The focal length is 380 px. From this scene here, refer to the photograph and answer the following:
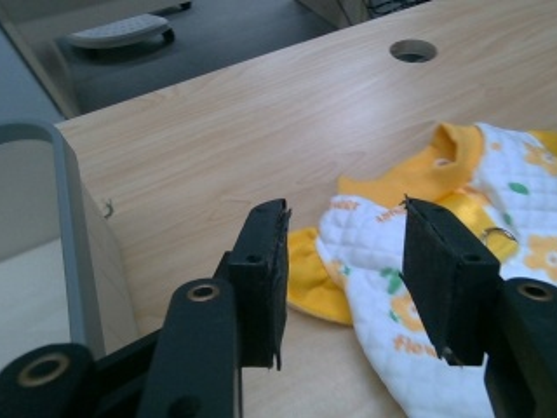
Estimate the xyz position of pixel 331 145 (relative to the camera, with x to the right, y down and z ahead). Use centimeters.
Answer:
(4.4, -5.2, 30.8)

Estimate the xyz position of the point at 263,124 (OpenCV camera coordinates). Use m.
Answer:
(-0.012, -0.074, 0.335)

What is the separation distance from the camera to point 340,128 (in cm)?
32.1

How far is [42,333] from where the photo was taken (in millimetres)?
230

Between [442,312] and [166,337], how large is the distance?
0.175 feet

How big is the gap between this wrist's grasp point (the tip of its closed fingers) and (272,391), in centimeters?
12.1

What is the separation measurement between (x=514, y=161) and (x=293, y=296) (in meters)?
0.167

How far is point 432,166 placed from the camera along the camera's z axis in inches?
9.99

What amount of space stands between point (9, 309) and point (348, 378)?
8.22 inches

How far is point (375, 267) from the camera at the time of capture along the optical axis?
0.208m

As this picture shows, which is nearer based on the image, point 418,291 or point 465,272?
point 465,272

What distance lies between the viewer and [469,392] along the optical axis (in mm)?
161

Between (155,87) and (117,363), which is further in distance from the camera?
(155,87)

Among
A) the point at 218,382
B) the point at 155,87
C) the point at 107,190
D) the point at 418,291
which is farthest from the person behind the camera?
the point at 155,87

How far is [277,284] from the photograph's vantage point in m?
0.080

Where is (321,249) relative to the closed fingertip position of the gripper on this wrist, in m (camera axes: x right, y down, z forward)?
(0.007, 0.017, 0.113)

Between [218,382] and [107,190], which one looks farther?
[107,190]

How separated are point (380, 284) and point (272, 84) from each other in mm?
246

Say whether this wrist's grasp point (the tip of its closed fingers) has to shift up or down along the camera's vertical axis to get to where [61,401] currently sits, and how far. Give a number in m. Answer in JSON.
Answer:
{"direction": "down", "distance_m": 0.017}

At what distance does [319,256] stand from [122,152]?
0.678ft

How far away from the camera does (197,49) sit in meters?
1.573

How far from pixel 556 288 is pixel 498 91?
1.079ft

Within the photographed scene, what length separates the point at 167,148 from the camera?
329 mm

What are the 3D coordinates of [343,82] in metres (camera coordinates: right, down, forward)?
(0.064, -0.123, 0.363)

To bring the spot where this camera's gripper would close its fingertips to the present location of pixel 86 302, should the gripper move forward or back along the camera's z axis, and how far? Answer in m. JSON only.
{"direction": "forward", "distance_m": 0.029}

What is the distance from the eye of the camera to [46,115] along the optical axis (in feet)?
3.940

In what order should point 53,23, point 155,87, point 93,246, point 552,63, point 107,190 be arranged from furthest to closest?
1. point 155,87
2. point 53,23
3. point 552,63
4. point 107,190
5. point 93,246
